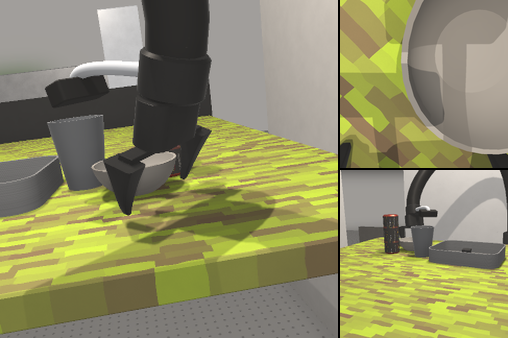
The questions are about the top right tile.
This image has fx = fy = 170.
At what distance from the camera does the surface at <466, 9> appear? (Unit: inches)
4.4
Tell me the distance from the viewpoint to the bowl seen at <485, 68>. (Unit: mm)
127
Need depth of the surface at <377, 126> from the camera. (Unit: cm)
12.6
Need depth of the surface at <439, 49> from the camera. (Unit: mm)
117
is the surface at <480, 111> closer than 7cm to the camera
nope
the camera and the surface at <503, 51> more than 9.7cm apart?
yep
